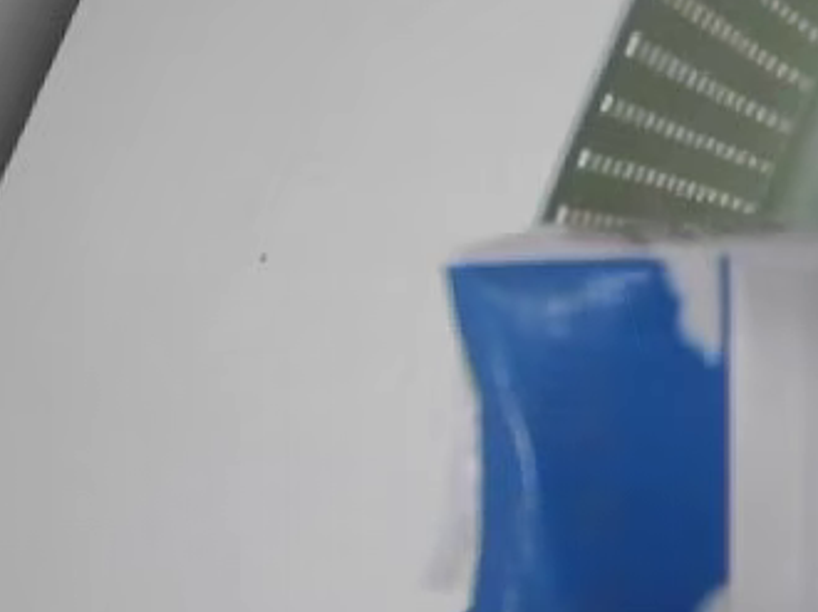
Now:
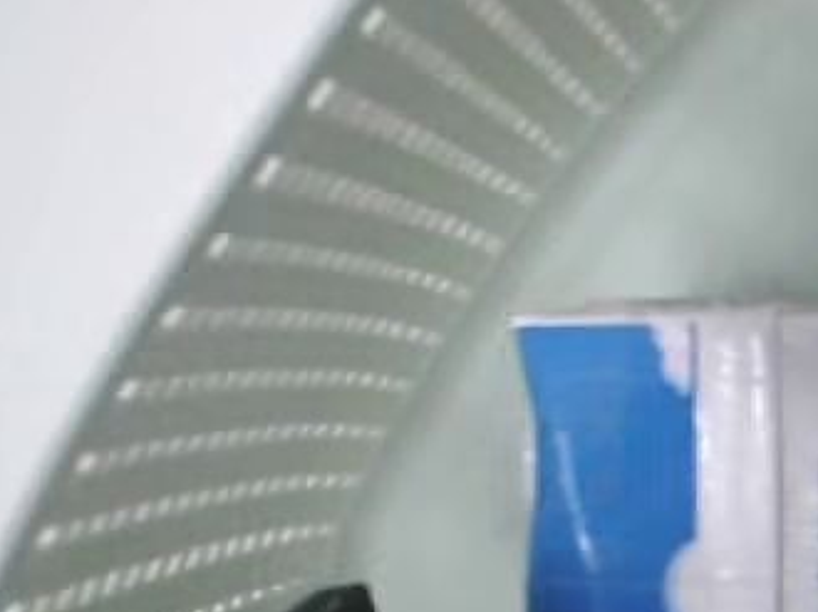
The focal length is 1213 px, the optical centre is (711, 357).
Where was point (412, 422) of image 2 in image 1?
hidden
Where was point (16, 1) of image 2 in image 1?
[228, 114]
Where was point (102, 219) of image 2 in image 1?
[329, 275]
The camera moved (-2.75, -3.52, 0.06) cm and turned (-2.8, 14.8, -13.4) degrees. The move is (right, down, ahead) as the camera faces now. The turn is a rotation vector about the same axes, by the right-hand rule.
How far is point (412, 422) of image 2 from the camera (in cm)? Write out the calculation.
Match in image 1: hidden, so can't triangulate
Depth: about 26.6 cm
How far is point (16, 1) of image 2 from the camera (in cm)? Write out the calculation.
Match in image 1: (228, 114)
Lens distortion: too large to triangulate
Depth: about 27.7 cm
